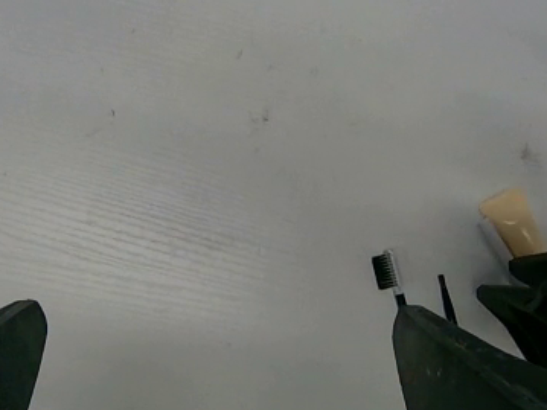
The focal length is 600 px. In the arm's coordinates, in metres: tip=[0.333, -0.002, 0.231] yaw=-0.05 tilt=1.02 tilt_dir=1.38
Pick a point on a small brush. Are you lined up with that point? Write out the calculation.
Small brush: at (384, 264)
Spot straight below the gripper: (153, 318)
Gap right in the image: about 0.147 m
Gap up in the image: about 0.035 m
Image right, in the arm's axes = (cos(yaw), sin(yaw)) = (cos(-0.05), sin(-0.05)) = (0.999, -0.050)
Image up, in the arm's axes = (-sin(yaw), cos(yaw)) = (0.050, 0.999)
Move = gap right * image right + gap up * image up = 0.147 * (0.999, -0.050) + 0.035 * (0.050, 0.999) = (0.149, 0.028) m
Target = tip + move = (0.333, -0.002) + (0.149, 0.028) = (0.482, 0.026) m
Distance to move = sqrt(0.149^2 + 0.028^2) = 0.152 m
Lined up (within 0.02 m)? 0.152 >= 0.02, so no
